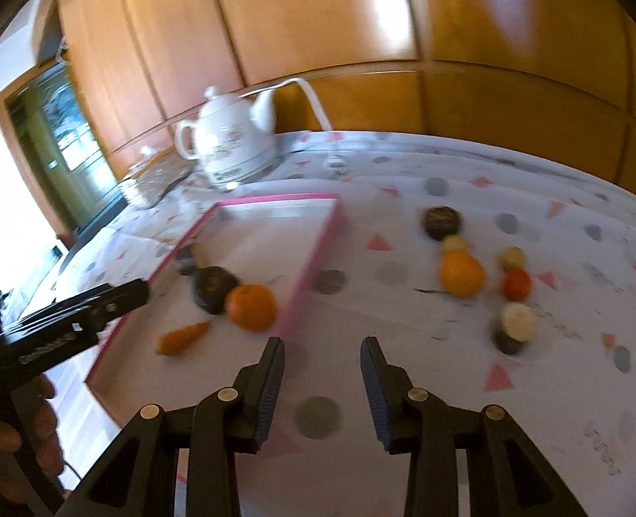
distance camera pixel (353, 229) Answer: About 0.281 m.
Pixel (520, 196) closer than pixel (389, 447)? Answer: No
Of pixel (218, 297) and pixel (118, 233), which one is farther from the camera? Answer: It's pixel (118, 233).
